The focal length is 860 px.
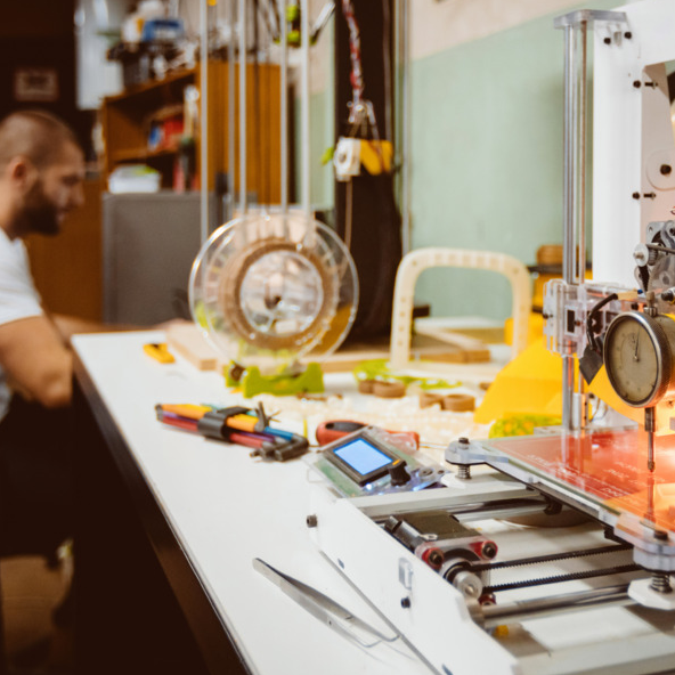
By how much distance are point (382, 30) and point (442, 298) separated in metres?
0.96

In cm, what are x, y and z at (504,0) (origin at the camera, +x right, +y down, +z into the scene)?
(40, -80, 203)

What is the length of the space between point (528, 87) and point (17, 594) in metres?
1.92

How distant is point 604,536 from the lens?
621mm

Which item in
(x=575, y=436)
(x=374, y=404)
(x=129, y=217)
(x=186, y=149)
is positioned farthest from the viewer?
(x=186, y=149)

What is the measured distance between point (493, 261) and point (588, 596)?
1020mm

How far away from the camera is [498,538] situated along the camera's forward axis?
66 centimetres

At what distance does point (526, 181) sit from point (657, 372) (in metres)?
1.53

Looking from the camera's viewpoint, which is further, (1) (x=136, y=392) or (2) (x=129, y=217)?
(2) (x=129, y=217)

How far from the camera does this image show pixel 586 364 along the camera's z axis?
0.67 metres

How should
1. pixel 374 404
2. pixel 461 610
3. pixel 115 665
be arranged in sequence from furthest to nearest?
pixel 115 665, pixel 374 404, pixel 461 610

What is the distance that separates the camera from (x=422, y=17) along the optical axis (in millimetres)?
2447

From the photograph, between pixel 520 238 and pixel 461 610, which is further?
pixel 520 238

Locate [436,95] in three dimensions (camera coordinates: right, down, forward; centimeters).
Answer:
(28, -69, 242)

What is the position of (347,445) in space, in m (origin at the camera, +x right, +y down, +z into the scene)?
(0.01, 0.10, 0.82)

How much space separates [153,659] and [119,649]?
9 centimetres

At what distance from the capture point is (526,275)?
4.86 ft

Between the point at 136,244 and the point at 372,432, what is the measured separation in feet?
8.17

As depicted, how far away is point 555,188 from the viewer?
1870mm

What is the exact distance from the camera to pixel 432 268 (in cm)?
258

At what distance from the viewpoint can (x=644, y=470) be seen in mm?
644

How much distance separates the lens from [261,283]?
4.46ft

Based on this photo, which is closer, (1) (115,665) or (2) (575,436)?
(2) (575,436)
